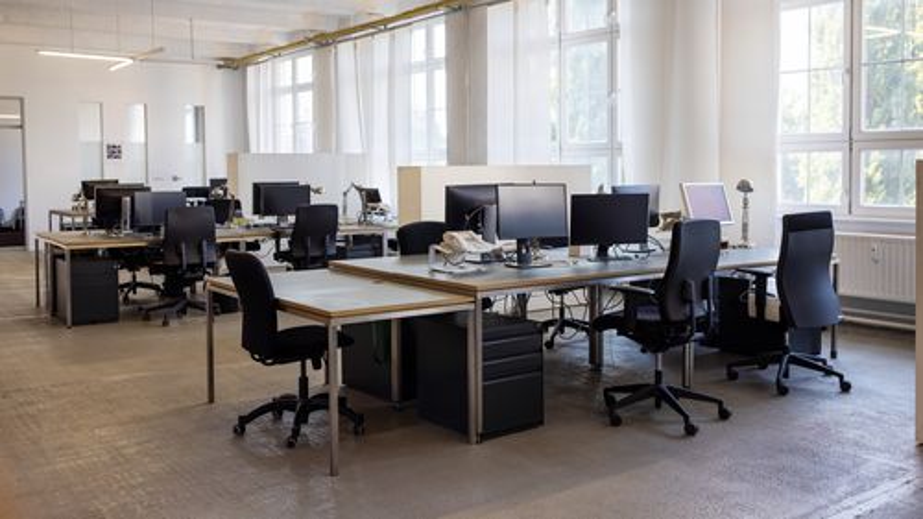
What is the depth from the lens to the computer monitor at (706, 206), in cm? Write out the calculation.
Opposite edges: (682, 204), (729, 204)
Real size across the view ≈ 32.3 cm
Size in the image = 729 − 682 = 47 px
Focal length ≈ 900 px
Distance = focal length × real size / size in the image = 900 × 32.3 / 47 = 618.5 cm
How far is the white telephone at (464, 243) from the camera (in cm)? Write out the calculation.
Opposite edges: (437, 248), (499, 248)
Real size across the view ≈ 33.0 cm
Size in the image = 499 − 437 = 62 px
Distance = focal length × real size / size in the image = 900 × 33.0 / 62 = 479.0 cm
